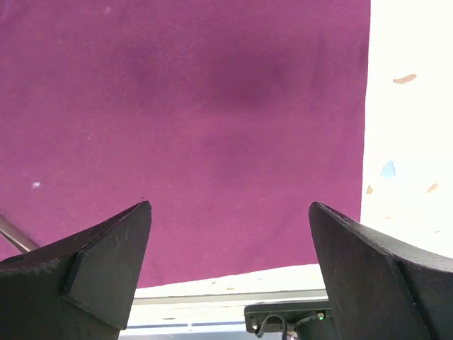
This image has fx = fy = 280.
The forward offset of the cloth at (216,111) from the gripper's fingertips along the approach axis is 7 centimeters.
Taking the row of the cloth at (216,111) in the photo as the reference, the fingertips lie below it.
